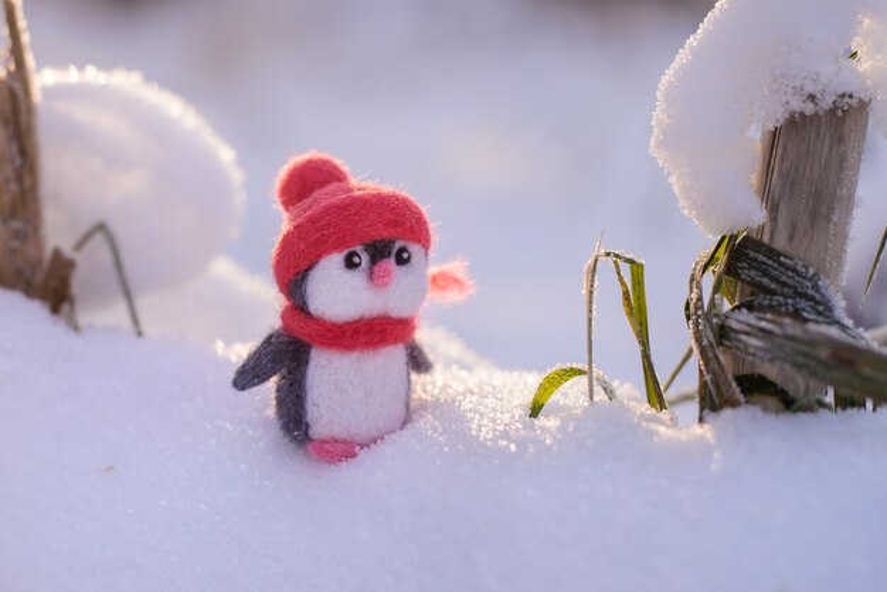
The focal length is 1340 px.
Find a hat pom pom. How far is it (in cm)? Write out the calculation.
Location: (308, 177)
Endpoints: (277, 191), (340, 163)
Span in pixels = √((340 − 277)² + (191 − 163)²) = 69 px
Real span ≈ 2.0 cm
Distance = focal length × real span / span in pixels = 1340 × 2.0 / 69 = 38.8 cm
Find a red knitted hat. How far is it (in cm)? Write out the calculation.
Location: (336, 214)
Endpoints: (284, 218), (421, 208)
Span in pixels = √((421 − 284)² + (218 − 208)²) = 137 px
Real span ≈ 3.7 cm
Distance = focal length × real span / span in pixels = 1340 × 3.7 / 137 = 36.2 cm
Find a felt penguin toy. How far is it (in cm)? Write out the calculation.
Location: (347, 309)
Endpoints: (330, 462), (342, 164)
Span in pixels = √((342 − 330)² + (462 − 164)²) = 298 px
Real span ≈ 8.1 cm
Distance = focal length × real span / span in pixels = 1340 × 8.1 / 298 = 36.4 cm
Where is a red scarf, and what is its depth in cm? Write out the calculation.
Location: (347, 330)
Endpoints: (284, 326), (413, 334)
Span in pixels = √((413 − 284)² + (334 − 326)²) = 129 px
Real span ≈ 3.5 cm
Distance = focal length × real span / span in pixels = 1340 × 3.5 / 129 = 36.4 cm
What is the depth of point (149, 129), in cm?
50.2
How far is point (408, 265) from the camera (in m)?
0.36
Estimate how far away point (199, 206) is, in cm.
50.7
